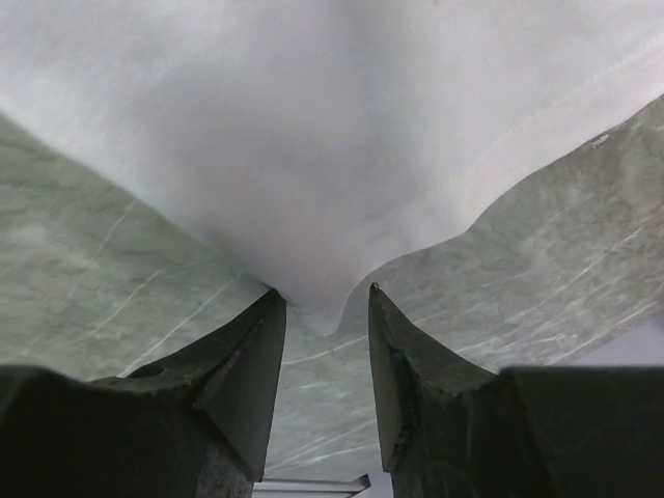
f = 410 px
The gap from the gripper tips to the white cloth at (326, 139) is around 2.4 in.
